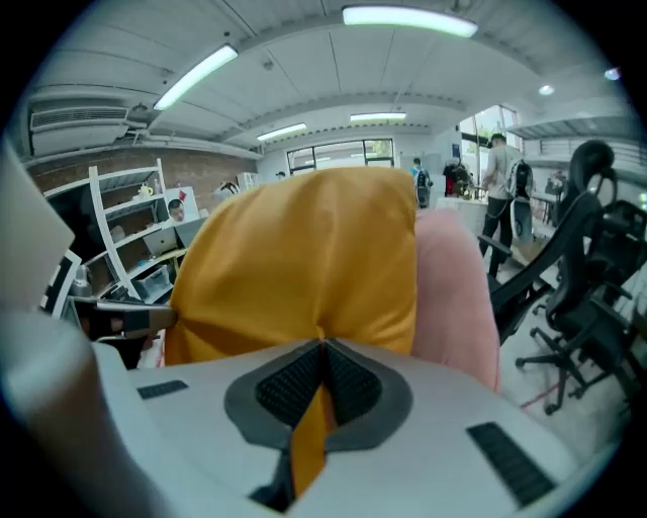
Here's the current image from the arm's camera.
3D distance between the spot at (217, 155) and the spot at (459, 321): 4.81 m.
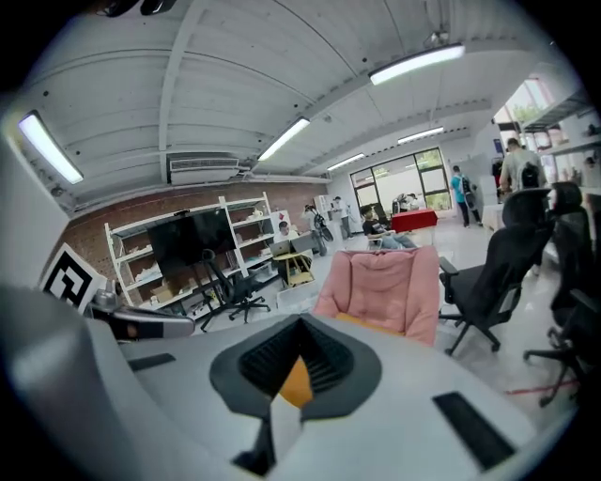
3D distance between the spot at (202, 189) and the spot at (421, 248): 3.59 m.
